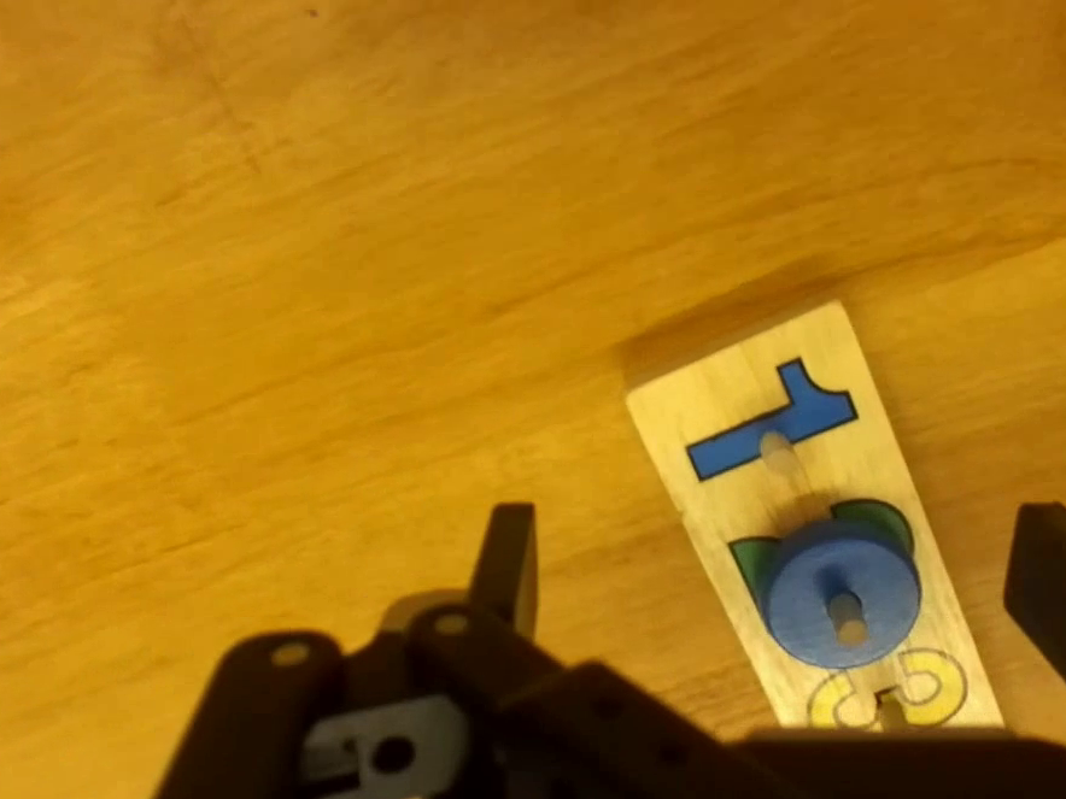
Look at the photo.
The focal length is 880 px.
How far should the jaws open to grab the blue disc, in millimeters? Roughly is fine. 37
